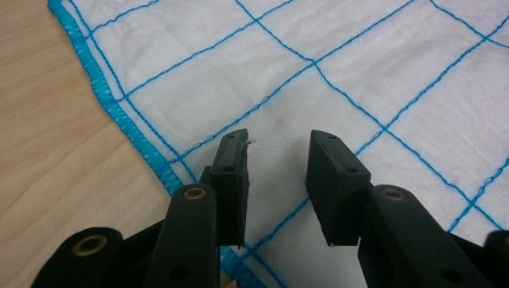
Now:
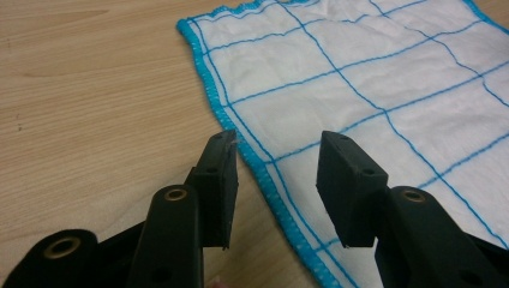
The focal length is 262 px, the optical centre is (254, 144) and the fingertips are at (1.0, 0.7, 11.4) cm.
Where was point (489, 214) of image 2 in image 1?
[443, 161]
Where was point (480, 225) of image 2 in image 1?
[434, 176]
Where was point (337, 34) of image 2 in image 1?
out of view
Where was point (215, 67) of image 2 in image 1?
[102, 52]
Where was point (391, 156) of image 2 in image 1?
[326, 118]
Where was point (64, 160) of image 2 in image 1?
out of view
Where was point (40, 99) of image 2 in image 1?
out of view
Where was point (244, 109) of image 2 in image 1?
[143, 99]
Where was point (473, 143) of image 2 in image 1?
[420, 79]
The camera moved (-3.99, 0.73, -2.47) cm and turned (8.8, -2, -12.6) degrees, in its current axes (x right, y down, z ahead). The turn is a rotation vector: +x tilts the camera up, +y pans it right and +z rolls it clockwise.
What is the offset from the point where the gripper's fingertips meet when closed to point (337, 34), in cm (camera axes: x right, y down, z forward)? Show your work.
Match in image 1: out of view, so can't triangulate
Depth by eye ≈ 20.8 cm
Right of the camera = (x - centre x) · depth / focal length = (337 - 254) · 20.8 / 262 = 6.6 cm
Down from the camera = (y - centre y) · depth / focal length = (34 - 144) · 20.8 / 262 = -8.7 cm
Offset = (right, down, depth) - fingertips = (6.6, -8.7, 20.8) - (1.0, 0.7, 11.4) = (5.6, -9.4, 9.4) cm
Between the fingers? no
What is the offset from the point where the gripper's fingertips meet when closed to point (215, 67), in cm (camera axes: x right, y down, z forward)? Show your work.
Match in image 1: (102, 52)
Lens distortion: small
Corrected for the turn = (102, 52) rotated by (-8.8, 2, 12.6) degrees = (139, 69)
Shift in x = 139 - 215 = -76 px
Pixels from centre = 139 - 254 = -115 px
Depth = (focal length · move right - pixels from centre · move ahead) / shift = (262 · (-3.99) - (-115) · (-2.47)) / (-76) = (-1045.38 - 284.05) / (-76) = -1329.43 / (-76) = 17.5 cm
Right of the camera = (x - centre x) · depth / focal length = (215 - 254) · 17.5 / 262 = -2.6 cm
Down from the camera = (y - centre y) · depth / focal length = (67 - 144) · 17.5 / 262 = -5.1 cm
Offset = (right, down, depth) - fingertips = (-2.6, -5.1, 17.5) - (1.0, 0.7, 11.4) = (-3.6, -5.8, 6.1) cm
Between the fingers? no
